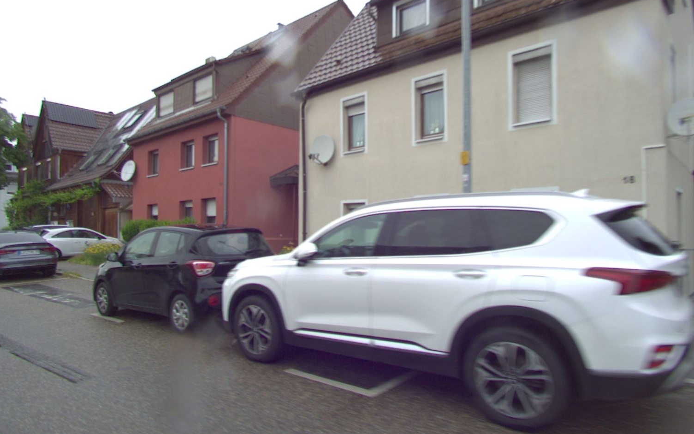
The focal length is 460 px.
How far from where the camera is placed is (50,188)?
30432 millimetres

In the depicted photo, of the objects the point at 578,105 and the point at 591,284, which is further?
the point at 578,105

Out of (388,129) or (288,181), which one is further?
(288,181)

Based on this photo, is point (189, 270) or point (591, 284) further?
point (189, 270)

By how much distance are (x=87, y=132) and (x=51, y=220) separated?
6592 mm

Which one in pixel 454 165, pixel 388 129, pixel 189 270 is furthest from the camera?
pixel 388 129

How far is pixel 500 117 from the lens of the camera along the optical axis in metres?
9.71

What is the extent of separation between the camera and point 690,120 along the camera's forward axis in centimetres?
766

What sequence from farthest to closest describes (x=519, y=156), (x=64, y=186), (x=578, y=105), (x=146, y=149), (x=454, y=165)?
(x=64, y=186), (x=146, y=149), (x=454, y=165), (x=519, y=156), (x=578, y=105)

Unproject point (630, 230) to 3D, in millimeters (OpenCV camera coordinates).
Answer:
(1828, 87, 3025)

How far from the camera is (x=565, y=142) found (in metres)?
8.85

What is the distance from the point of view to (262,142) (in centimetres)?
1739

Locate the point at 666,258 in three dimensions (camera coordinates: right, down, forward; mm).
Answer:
(1951, 249, 2873)

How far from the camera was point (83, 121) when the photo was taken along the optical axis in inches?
1276

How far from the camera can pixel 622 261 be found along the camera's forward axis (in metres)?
3.01

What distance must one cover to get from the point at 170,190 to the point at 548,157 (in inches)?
595

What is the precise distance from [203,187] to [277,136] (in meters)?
3.44

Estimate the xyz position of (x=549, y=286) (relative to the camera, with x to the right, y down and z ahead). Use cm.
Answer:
(136, 45, 314)

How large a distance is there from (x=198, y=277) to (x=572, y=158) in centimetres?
702

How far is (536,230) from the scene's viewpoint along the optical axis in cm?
337

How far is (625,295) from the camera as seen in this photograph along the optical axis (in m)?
2.92

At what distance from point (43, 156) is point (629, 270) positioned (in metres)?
36.9

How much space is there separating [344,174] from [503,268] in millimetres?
9387
